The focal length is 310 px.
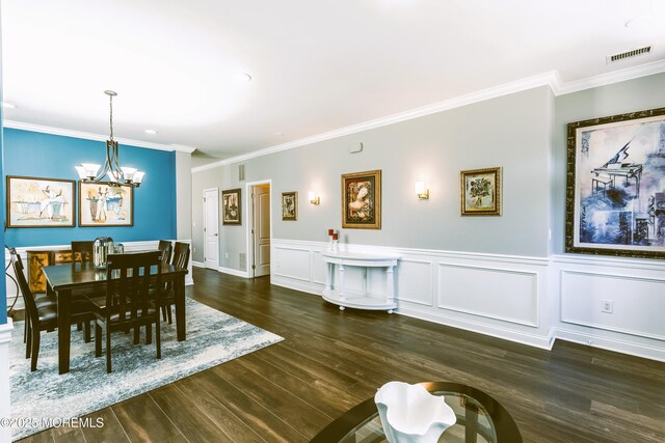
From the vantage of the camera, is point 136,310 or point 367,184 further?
point 367,184

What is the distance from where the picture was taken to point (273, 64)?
2855 millimetres

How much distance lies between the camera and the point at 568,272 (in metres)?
3.32

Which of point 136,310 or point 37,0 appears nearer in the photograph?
point 37,0

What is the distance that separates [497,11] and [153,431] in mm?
3644

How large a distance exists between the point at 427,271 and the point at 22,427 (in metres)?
3.87

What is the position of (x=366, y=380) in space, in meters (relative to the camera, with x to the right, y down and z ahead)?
(0.28, 1.32, 2.55)

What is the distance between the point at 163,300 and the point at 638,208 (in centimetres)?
497

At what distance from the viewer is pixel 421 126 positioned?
159 inches

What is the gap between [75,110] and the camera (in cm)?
396

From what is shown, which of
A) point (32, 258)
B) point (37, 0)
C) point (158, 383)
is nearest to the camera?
point (37, 0)

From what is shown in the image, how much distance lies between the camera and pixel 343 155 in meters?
4.96

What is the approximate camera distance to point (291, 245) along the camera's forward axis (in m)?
5.79

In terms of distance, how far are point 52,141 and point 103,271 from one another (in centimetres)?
301

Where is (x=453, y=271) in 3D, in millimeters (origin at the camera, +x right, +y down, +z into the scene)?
(1486, 612, 3762)

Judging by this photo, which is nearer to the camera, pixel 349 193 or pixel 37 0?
pixel 37 0

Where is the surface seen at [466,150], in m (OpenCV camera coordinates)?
(1.59, -0.84, 3.65)

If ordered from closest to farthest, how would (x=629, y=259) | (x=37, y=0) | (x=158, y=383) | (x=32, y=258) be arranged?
1. (x=37, y=0)
2. (x=158, y=383)
3. (x=629, y=259)
4. (x=32, y=258)

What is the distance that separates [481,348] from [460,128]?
8.16 feet

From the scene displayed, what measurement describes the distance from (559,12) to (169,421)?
390 cm

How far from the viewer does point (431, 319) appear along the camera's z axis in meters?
3.93

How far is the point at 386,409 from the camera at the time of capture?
1119 millimetres

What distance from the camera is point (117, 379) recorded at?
8.43 feet
